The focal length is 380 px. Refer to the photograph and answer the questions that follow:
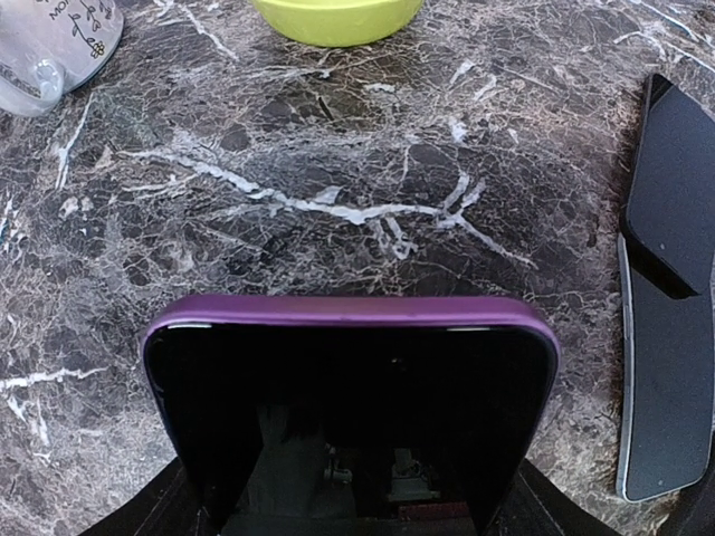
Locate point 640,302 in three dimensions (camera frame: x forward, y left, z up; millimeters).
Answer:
(153, -148, -17)

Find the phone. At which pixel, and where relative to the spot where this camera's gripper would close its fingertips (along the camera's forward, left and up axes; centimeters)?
[346, 402], offset (-3.0, 0.0, 2.9)

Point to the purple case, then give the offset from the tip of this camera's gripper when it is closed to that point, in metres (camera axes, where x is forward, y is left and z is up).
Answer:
(346,309), offset (-0.035, 0.000, 0.046)

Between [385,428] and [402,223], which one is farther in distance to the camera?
[402,223]

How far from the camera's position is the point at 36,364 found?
16.8 centimetres

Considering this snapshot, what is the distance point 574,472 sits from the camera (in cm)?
14.7

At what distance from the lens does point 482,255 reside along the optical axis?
6.65 inches

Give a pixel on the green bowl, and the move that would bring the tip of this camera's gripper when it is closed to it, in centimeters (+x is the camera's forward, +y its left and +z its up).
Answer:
[335,17], offset (5.3, 0.6, 16.5)

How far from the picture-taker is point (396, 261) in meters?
0.170

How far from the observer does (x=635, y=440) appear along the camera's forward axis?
14.0 cm

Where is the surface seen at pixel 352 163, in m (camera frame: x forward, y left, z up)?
(0.180, -0.003, 0.051)

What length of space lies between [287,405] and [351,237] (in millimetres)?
116

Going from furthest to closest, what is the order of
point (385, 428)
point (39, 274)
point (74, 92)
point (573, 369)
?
point (74, 92) → point (39, 274) → point (573, 369) → point (385, 428)

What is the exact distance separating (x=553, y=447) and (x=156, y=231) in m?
0.223

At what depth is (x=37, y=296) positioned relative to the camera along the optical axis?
176mm

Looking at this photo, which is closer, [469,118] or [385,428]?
[385,428]

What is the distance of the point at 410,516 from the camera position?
0.075 m

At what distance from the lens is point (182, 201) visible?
0.180m

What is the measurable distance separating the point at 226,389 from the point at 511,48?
9.18 inches

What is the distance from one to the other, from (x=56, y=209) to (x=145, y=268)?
0.276ft
